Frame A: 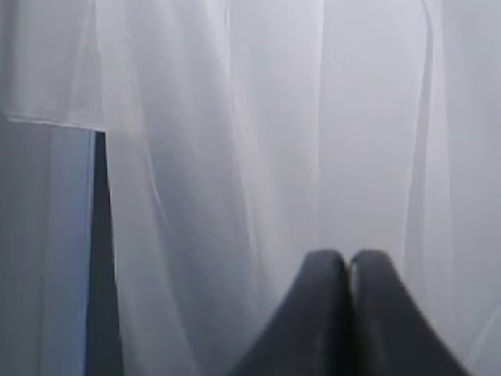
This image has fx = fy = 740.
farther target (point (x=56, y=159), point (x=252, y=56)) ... point (x=56, y=159)
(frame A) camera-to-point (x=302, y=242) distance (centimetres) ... 86
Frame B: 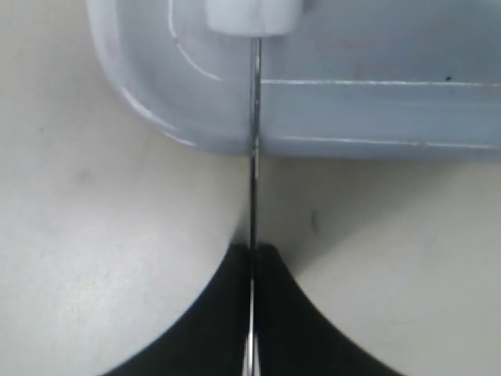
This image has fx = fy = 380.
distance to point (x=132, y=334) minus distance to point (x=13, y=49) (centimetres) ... 3
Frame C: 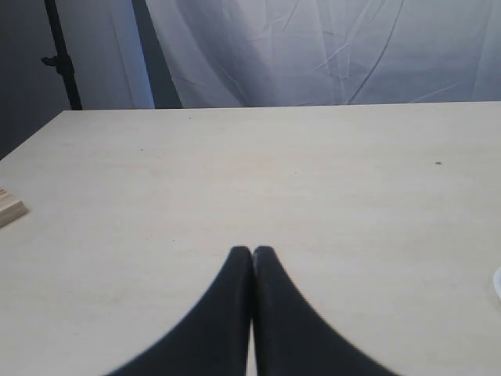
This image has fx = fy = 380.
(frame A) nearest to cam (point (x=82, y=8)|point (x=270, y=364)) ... point (x=270, y=364)
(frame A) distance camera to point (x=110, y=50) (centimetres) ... 90
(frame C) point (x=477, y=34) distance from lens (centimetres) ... 73
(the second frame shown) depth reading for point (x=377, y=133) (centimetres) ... 10
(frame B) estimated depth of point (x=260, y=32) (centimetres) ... 9
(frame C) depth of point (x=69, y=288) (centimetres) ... 36
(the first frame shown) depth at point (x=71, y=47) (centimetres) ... 91
